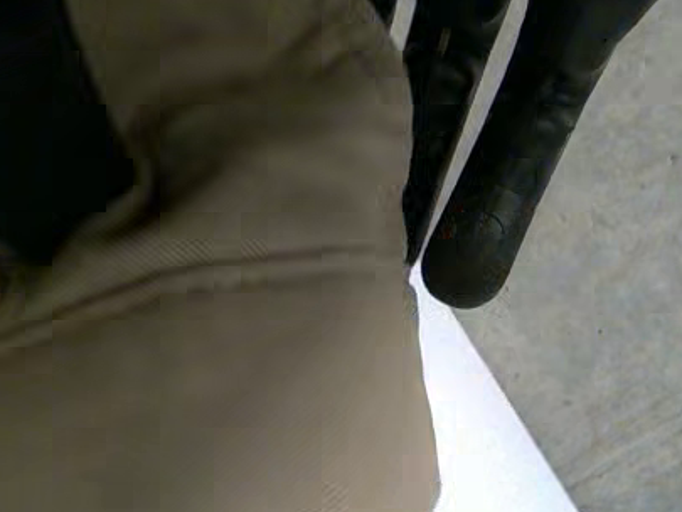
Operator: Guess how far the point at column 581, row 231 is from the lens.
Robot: roughly 57.0 cm
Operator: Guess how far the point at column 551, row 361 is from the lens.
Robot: roughly 54.6 cm
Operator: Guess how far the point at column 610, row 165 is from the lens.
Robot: roughly 57.6 cm
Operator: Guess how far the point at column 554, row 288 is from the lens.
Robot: roughly 56.6 cm
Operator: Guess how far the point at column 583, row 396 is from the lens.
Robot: roughly 52.2 cm
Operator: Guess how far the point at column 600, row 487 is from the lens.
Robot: roughly 49.3 cm
